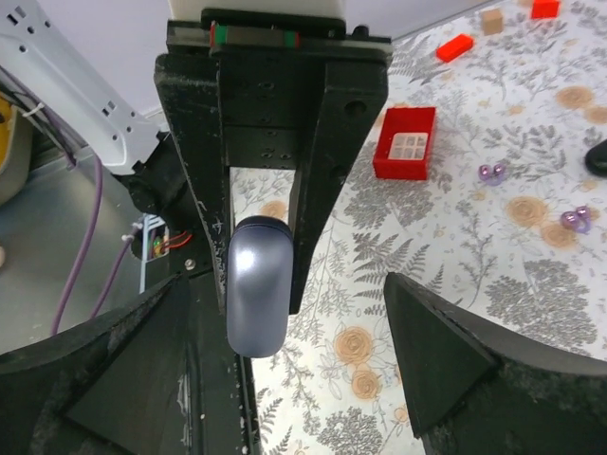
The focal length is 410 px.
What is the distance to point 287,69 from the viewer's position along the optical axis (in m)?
0.143

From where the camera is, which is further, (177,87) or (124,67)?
(124,67)

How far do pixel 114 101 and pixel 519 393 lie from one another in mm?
462

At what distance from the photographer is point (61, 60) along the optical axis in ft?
1.236

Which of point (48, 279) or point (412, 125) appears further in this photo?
point (48, 279)

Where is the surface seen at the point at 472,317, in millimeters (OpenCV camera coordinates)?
(40, 21, 98)

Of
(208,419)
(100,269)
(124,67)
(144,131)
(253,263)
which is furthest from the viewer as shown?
(124,67)

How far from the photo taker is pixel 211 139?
0.151m

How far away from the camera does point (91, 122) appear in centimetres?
41.5

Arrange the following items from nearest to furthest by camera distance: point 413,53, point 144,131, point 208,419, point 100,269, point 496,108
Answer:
1. point 208,419
2. point 144,131
3. point 496,108
4. point 100,269
5. point 413,53

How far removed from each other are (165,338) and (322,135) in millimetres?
89

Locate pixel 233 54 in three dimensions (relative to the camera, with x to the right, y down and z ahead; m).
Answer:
(-0.023, -0.058, 0.136)

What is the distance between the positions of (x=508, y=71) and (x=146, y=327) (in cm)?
61.9

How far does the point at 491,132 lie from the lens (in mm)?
525

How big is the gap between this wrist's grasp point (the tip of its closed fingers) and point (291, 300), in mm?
50

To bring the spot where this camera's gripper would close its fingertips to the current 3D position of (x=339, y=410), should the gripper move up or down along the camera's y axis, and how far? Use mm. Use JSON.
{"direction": "down", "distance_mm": 158}

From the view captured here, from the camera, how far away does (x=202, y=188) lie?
167 millimetres

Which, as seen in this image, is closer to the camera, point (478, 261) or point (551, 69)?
point (478, 261)

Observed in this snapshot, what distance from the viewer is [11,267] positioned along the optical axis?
664 mm

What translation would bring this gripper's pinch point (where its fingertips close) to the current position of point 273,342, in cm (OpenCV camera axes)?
(-0.7, 2.9, 2.3)

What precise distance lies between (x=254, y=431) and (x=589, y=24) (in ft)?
2.229

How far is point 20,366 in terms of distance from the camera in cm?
6.5

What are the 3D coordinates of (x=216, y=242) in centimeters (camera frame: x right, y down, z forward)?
(-3.9, 0.7, 18.3)

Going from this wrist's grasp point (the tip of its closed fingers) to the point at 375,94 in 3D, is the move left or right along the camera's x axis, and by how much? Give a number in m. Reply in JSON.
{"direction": "right", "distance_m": 0.030}

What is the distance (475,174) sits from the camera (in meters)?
0.498

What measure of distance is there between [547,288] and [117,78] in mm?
739
